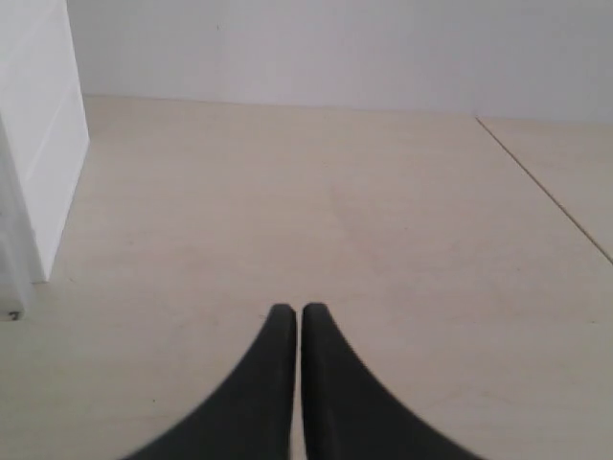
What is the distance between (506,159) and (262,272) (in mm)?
377

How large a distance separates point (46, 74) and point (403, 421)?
1.259 ft

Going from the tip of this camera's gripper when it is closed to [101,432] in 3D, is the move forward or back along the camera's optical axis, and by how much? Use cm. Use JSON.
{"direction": "forward", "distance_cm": 13.6}

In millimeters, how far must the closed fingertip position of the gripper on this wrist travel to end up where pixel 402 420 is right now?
53

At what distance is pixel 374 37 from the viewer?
619mm

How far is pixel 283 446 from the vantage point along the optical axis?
2.51 inches

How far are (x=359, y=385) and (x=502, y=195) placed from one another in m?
0.489

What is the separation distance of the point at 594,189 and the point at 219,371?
0.481 meters

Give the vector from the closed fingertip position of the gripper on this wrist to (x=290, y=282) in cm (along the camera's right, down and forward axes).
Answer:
(-1.1, 2.5, 25.1)

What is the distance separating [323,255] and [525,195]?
0.263m

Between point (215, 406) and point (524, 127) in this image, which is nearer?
point (215, 406)

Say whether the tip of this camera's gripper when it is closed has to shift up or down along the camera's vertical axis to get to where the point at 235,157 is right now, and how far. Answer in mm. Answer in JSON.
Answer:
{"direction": "up", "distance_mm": 90}

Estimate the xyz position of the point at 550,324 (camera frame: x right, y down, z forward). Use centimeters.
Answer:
(18.5, 8.7, 36.1)

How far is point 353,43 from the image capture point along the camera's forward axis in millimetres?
620

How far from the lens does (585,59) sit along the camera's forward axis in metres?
0.672

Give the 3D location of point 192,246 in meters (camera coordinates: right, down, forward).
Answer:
(-0.094, 0.031, 0.393)

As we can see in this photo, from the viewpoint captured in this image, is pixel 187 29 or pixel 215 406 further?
pixel 187 29

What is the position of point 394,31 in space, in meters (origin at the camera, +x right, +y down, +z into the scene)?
(0.115, -0.232, 0.617)

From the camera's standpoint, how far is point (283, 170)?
20.37 inches

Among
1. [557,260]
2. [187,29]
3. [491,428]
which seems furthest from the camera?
[187,29]

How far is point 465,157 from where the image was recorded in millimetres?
588

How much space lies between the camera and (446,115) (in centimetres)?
70.0

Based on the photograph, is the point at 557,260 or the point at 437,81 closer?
the point at 557,260

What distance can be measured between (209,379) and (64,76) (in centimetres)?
29.6

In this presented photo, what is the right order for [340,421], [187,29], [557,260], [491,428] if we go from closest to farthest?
[340,421]
[491,428]
[557,260]
[187,29]

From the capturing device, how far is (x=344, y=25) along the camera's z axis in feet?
1.983

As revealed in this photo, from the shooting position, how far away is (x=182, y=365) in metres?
0.297
